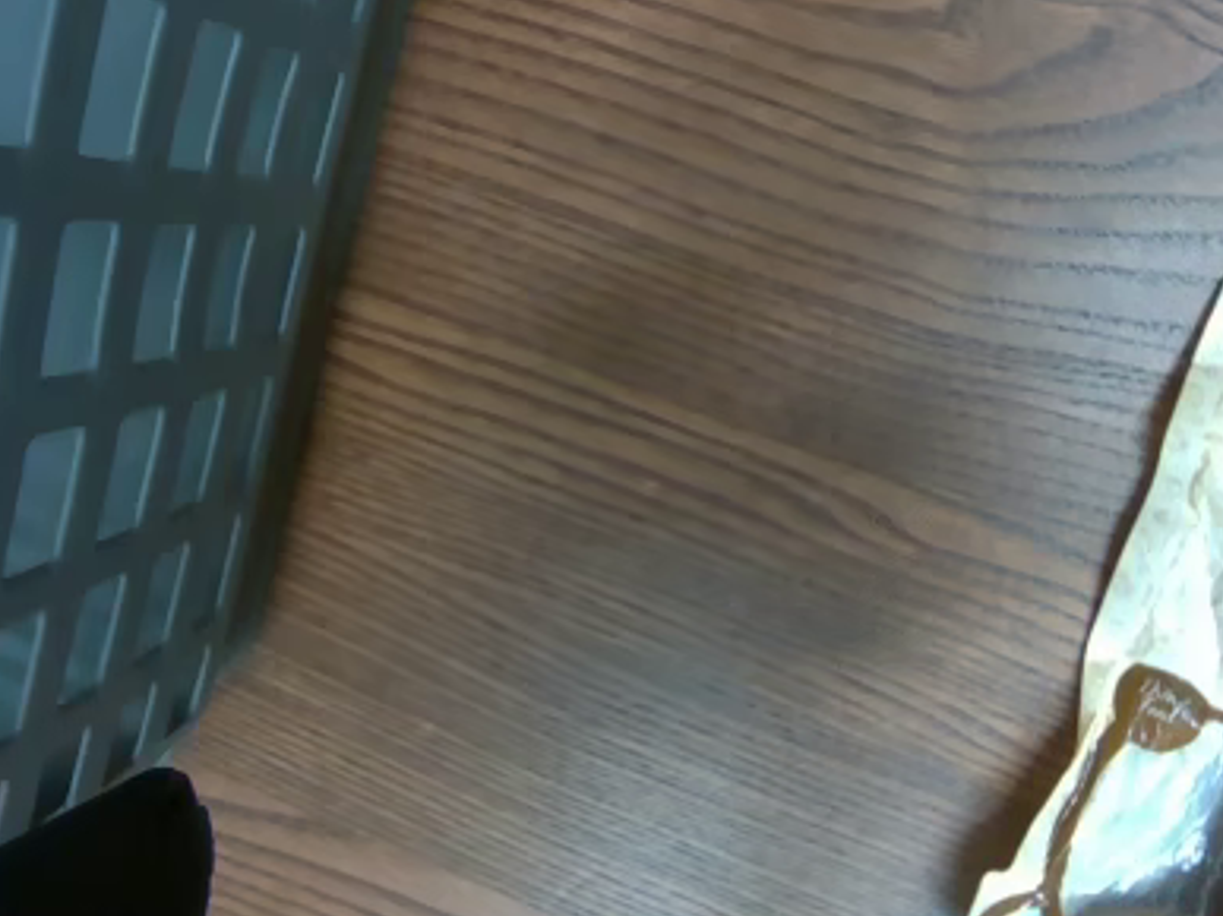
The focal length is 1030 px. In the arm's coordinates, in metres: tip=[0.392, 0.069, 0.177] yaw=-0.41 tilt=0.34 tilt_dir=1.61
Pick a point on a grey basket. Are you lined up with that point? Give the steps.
Grey basket: pixel (45, 80)
Spot straight below the gripper: (835, 495)
Error right in the image ≈ -0.101 m
Error up in the image ≈ 0.078 m
Image right, in the arm's axes = (cos(yaw), sin(yaw)) = (cos(-0.41), sin(-0.41)) = (0.917, -0.399)
Image up, in the arm's axes = (-sin(yaw), cos(yaw)) = (0.399, 0.917)
Move = error right · image right + error up · image up = -0.101 · (0.917, -0.399) + 0.078 · (0.399, 0.917) = (-0.061, 0.112) m
New position = tip + move = (0.392, 0.069) + (-0.061, 0.112) = (0.331, 0.181) m
Length of the move = √((-0.061)² + 0.112²) = 0.128 m
Lined up (within 0.02 m)? 0.128 ≥ 0.02, so no
